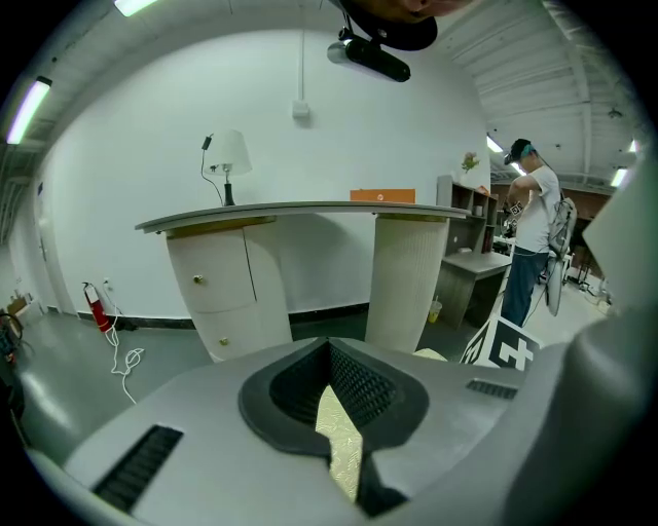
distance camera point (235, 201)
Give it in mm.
759 millimeters
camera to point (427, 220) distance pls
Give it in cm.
43.7 centimeters
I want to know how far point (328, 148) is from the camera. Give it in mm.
768 millimeters
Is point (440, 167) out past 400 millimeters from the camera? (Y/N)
Y
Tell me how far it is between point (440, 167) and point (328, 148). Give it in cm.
87.6 centimeters
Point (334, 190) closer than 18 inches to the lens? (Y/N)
N
